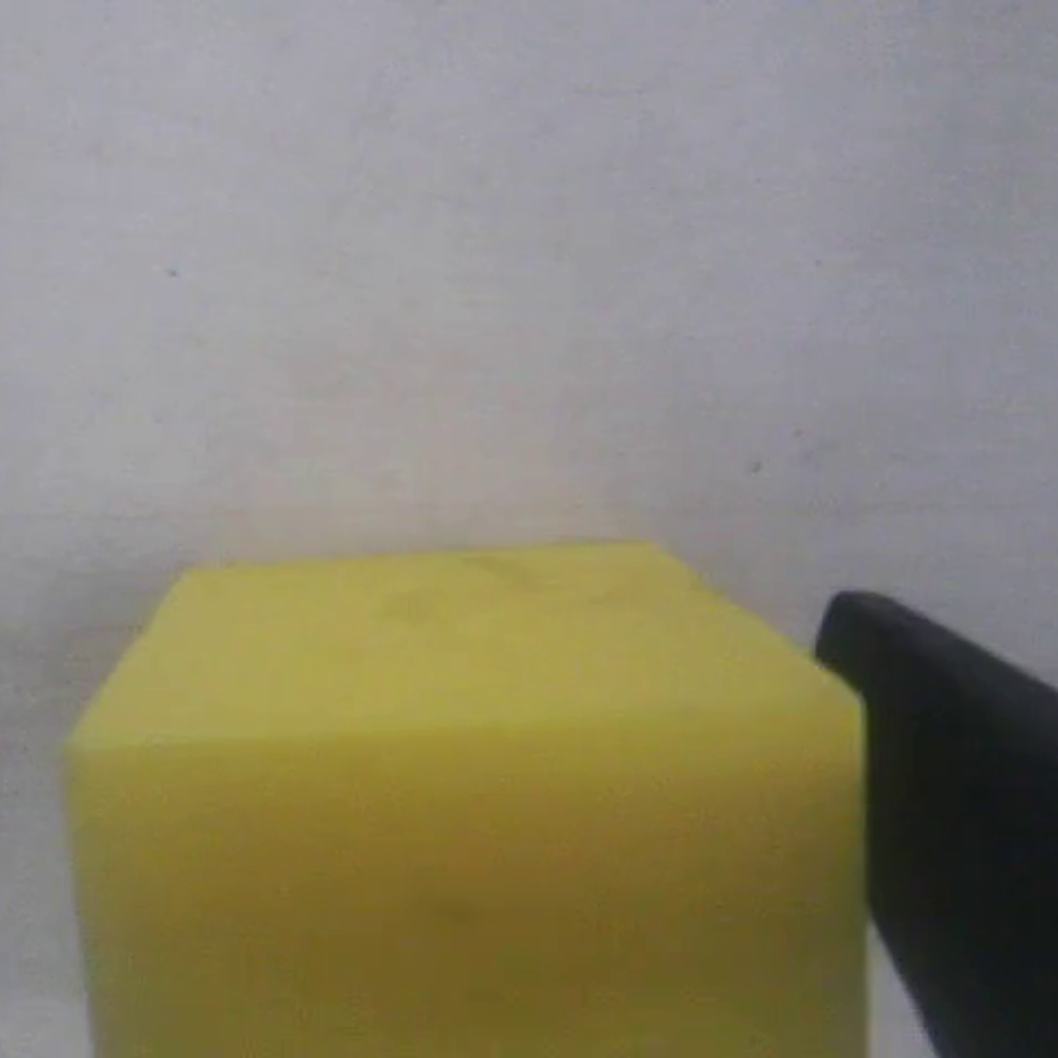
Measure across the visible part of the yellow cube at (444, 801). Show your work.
True size ~ 5.3 cm
Opposite edges: (71, 801), (860, 801)
Size in pixels = 860 - 71 = 789 px
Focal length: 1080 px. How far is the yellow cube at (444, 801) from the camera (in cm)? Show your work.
Distance = focal length * true size / size in pixels = 1080 * 5.3 / 789 = 7.3 cm
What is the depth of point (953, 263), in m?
0.13
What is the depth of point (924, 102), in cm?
12.9
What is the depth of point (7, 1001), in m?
0.13
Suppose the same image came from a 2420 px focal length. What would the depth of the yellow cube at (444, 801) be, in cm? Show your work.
Distance = focal length * true size / size in pixels = 2420 * 5.3 / 789 = 16.3 cm
